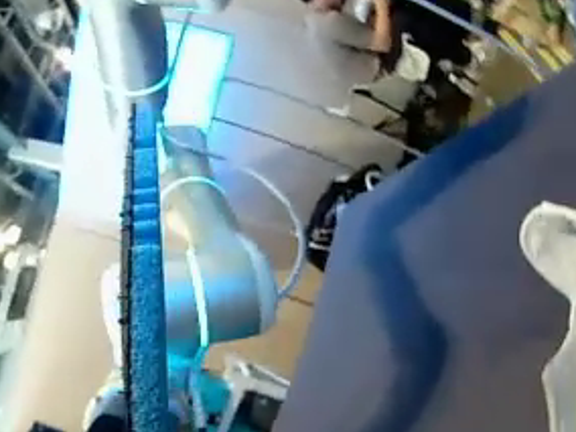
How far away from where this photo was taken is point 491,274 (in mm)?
473

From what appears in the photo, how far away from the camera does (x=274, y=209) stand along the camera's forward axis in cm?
236.2

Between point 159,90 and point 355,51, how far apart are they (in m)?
1.767

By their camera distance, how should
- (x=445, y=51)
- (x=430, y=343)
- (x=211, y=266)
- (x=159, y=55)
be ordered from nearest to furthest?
(x=211, y=266), (x=159, y=55), (x=430, y=343), (x=445, y=51)

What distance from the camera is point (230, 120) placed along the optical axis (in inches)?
90.21

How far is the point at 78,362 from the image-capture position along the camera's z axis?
217.3 centimetres

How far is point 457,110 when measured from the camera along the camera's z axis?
2167 millimetres

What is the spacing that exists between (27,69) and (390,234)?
6.740 meters

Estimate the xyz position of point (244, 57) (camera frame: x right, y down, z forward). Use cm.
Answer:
(-18.1, -87.1, 224.6)

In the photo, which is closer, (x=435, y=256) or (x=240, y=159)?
(x=435, y=256)

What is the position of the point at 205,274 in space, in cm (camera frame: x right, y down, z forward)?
(-8.4, 6.0, 43.2)

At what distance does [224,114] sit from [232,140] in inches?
5.96

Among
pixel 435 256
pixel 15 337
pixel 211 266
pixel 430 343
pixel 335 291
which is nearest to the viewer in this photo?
pixel 211 266

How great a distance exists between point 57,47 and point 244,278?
741.5 cm

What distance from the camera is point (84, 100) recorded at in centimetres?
169.4

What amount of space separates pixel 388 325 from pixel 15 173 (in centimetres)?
686.2

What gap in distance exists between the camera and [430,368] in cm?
51.2

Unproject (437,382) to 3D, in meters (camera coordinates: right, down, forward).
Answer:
(0.195, 0.187, 0.485)

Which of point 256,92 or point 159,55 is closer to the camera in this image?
point 159,55

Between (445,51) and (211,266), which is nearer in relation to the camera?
(211,266)

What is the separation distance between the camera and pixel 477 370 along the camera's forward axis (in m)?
0.427

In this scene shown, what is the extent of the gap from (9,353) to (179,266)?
7.068 metres

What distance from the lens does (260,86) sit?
2208 mm
